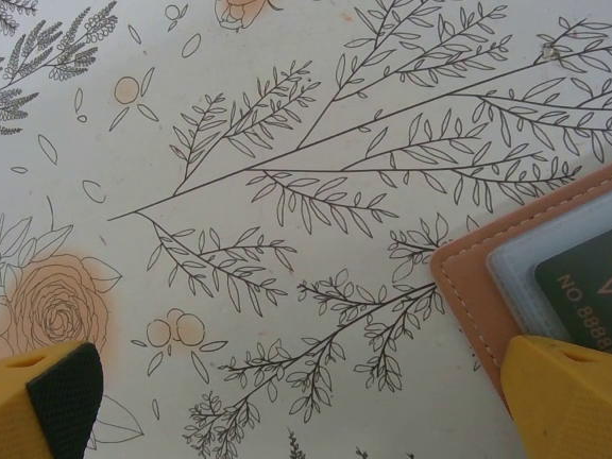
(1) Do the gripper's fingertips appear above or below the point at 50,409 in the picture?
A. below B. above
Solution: B.
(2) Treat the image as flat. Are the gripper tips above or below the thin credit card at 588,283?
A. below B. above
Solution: A.
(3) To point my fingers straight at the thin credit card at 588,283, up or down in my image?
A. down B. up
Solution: B.
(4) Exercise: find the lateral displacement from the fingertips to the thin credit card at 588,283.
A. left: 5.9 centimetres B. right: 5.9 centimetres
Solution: B.
